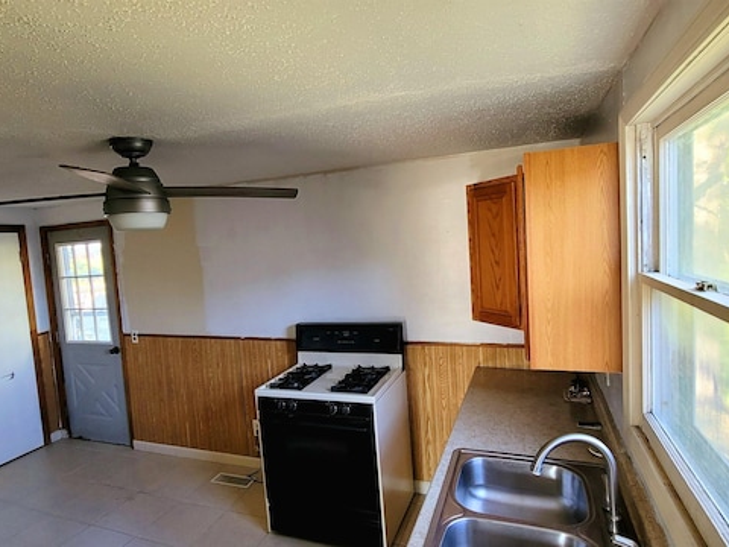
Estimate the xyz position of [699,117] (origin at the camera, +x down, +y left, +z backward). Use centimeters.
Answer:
(-36, -78, -108)

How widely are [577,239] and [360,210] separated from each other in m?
1.84

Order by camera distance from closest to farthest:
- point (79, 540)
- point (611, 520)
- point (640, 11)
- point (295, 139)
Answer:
point (640, 11) → point (611, 520) → point (295, 139) → point (79, 540)

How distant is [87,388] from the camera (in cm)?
438

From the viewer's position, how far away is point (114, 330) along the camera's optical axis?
165 inches

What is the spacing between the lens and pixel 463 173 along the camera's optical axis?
2.98 meters

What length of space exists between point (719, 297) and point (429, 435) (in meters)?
2.50

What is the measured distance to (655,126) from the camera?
1.36 metres

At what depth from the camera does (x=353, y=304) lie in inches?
131

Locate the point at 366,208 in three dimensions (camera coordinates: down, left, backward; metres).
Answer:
(-0.46, -0.01, -3.23)

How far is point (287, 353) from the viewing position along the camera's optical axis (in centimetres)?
354

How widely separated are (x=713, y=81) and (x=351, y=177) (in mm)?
2433

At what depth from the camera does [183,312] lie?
12.7 feet

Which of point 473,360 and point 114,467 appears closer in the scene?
point 473,360

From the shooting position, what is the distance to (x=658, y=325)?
4.61 feet

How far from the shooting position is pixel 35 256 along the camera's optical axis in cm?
436

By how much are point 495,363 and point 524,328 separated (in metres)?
1.34

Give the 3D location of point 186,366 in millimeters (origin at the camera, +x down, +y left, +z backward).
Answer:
(809, 1548, -3898)

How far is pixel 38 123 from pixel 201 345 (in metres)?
2.49

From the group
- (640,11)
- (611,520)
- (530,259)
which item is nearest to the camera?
(640,11)

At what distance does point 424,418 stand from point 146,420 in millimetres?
2586

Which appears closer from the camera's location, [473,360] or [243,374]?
[473,360]

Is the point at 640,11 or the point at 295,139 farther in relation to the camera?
the point at 295,139
